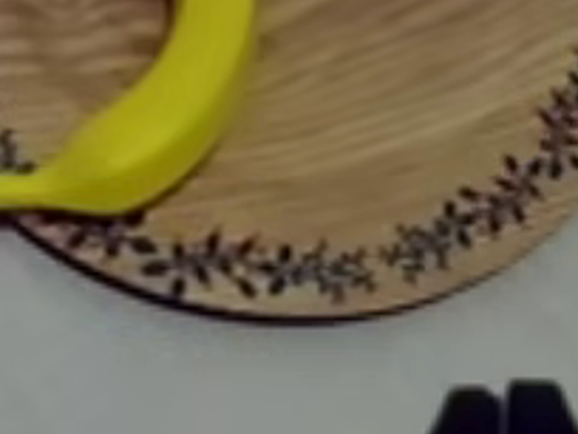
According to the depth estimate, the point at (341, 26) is 41 cm from the camera.
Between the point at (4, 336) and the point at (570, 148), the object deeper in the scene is the point at (570, 148).
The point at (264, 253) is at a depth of 36 cm.
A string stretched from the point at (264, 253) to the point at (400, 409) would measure 7 cm.
